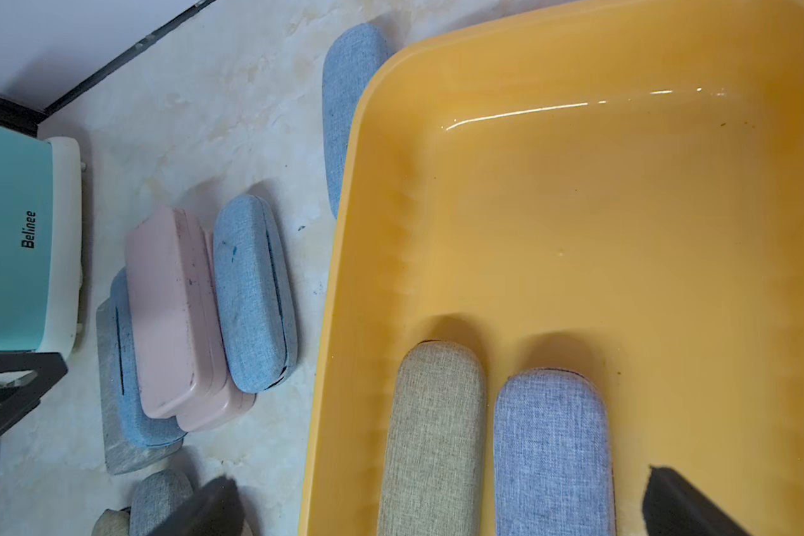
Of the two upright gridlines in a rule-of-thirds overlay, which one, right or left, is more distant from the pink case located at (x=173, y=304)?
right

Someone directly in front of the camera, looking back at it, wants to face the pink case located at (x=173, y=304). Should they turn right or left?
right

